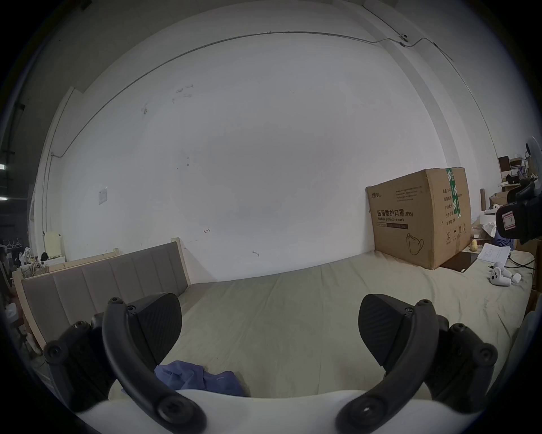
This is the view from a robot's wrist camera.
Input: Distance of point x=223, y=141 from the lens? In m, please. Roughly is fine.
Output: Approximately 1.13 metres.
Input: Find the distance between point x=256, y=351 and the camera. In m, please. Roughly is fine.
Output: Approximately 0.38 metres.
Input: Camera distance of point x=191, y=268? In m, please. Roughly is fine.
Output: Approximately 1.13 metres.
